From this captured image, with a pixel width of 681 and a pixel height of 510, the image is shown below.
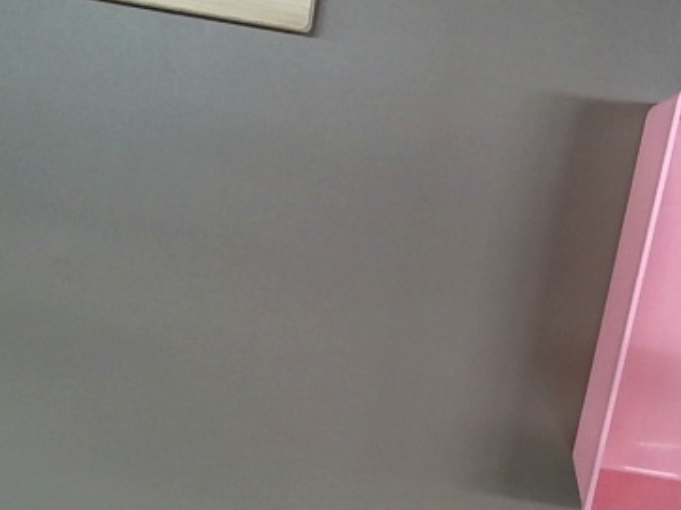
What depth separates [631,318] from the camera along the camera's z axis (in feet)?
1.536

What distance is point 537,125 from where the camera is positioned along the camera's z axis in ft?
1.800

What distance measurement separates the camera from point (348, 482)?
0.618m

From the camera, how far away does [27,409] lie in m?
0.647

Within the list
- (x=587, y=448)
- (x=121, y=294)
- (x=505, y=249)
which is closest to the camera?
(x=587, y=448)

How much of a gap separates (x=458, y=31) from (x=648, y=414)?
0.342m

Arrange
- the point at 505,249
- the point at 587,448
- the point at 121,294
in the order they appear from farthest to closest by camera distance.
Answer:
1. the point at 121,294
2. the point at 505,249
3. the point at 587,448

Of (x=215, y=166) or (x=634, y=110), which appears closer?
(x=634, y=110)

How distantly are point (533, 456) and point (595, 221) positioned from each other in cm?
20.3

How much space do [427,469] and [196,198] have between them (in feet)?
0.962

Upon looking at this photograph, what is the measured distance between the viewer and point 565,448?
0.587m

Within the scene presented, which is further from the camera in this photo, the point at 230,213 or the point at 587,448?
the point at 230,213

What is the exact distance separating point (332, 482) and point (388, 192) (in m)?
0.252

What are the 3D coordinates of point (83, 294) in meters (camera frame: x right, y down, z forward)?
(-0.208, 0.033, 0.622)

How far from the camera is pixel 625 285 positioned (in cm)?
49.6

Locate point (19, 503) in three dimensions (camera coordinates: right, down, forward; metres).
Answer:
(-0.280, 0.219, 0.663)

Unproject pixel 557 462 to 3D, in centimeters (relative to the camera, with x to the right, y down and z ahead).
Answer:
(18.3, 17.5, 59.0)

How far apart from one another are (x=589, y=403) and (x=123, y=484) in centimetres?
40.4

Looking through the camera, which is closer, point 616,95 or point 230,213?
point 616,95

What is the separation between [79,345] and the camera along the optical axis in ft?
2.066

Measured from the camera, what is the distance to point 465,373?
1.930 ft

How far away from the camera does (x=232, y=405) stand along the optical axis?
2.037 feet

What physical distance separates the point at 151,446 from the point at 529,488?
0.325 meters
